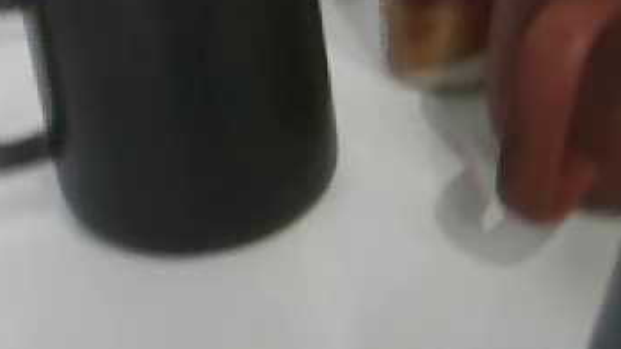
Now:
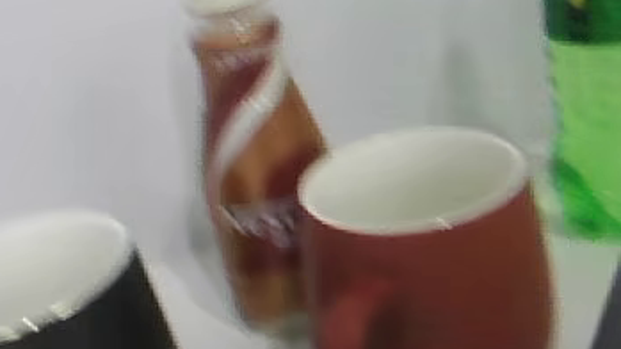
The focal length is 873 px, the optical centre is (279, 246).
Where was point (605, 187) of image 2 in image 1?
out of view
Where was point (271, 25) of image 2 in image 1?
out of view
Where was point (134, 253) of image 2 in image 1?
out of view
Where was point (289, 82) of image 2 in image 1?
out of view
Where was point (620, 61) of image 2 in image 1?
out of view
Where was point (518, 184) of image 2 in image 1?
out of view
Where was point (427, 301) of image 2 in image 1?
out of view
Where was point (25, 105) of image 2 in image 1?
out of view
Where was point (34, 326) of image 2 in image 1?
out of view
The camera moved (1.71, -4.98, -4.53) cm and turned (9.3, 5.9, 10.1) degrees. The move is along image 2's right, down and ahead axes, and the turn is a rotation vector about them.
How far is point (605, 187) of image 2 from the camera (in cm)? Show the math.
In image 1: out of view, so can't triangulate
Estimated depth ≈ 38.2 cm
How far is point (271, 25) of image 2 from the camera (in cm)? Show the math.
In image 1: out of view, so can't triangulate
Estimated depth ≈ 33.0 cm
